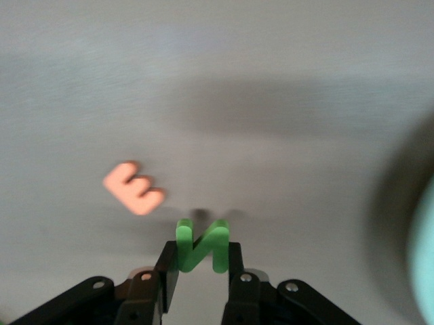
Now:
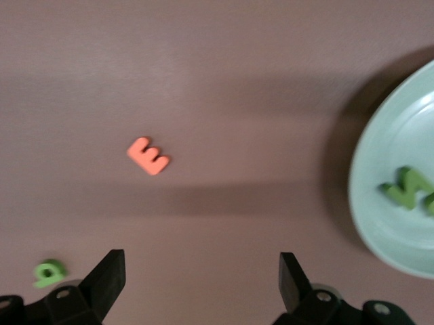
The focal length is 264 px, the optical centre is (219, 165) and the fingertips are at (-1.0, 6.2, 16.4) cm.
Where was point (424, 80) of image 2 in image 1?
out of view
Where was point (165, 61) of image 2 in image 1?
[165, 56]
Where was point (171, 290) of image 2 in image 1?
out of view
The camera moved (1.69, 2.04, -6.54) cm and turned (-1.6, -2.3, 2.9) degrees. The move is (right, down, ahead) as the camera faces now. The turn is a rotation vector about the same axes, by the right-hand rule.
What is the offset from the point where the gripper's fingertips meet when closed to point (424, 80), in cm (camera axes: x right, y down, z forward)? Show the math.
Match in image 1: out of view, so can't triangulate
Depth by eye ≈ 19.2 cm
Right of the camera ≈ 15.1 cm
Down from the camera ≈ -6.3 cm
Offset = (right, down, depth) − fingertips = (15.1, -6.3, 19.2) − (-1.0, 6.2, 16.4) = (16.1, -12.5, 2.8) cm
If I closed now, would that point be between the fingertips? no
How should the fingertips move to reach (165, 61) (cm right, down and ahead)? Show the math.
Match in image 1: (165, 56)
Lens distortion: small
Without the rotation = (165, 56) rotated by (1.6, 2.3, -2.9) degrees = (170, 51)
Parallax in y = 51 − 61 = -10 px
Pixels from centre = 51 − 165 = -114 px
Depth = (focal length × move down − pixels from centre × move ahead) / parallax = (264 × 2.04 − (-114) × (-6.54)) / (-10) = (538.56 − 745.56) / (-10) = -207 / (-10) = 20.7 cm
Right of the camera = (x − centre x) × depth / focal length = (165 − 219) × 20.7 / 264 = -4.2 cm
Down from the camera = (y − centre y) × depth / focal length = (61 − 165) × 20.7 / 264 = -8.2 cm
Offset = (right, down, depth) − fingertips = (-4.2, -8.2, 20.7) − (-1.0, 6.2, 16.4) = (-3.2, -14.4, 4.3) cm
If I closed now, would that point be between the fingertips? no
